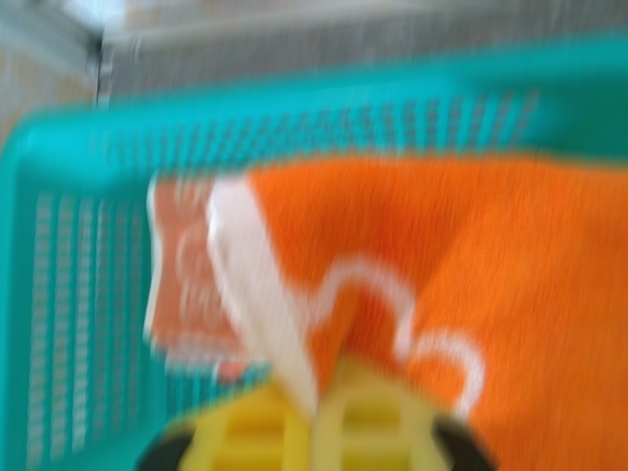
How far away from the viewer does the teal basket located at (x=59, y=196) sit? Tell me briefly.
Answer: Somewhere near 0.255 m.
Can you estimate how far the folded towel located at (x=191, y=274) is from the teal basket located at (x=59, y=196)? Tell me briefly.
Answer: Around 0.101 m, point to point.
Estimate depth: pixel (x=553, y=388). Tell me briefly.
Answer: Pixel (x=553, y=388) sits about 0.119 m away.
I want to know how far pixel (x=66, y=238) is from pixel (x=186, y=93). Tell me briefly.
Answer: ~0.138 m
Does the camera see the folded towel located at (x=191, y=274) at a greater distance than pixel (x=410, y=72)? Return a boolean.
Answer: True
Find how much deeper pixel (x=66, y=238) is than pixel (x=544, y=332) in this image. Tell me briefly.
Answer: 0.140 m farther.
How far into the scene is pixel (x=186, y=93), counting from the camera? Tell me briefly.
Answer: That's 0.203 m.
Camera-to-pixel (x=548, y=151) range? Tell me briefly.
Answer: The camera is 0.208 m from pixel (x=548, y=151).
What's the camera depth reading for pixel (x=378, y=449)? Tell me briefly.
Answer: 0.062 m from the camera.
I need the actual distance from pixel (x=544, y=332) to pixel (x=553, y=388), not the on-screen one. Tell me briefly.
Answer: Estimated: 0.018 m.
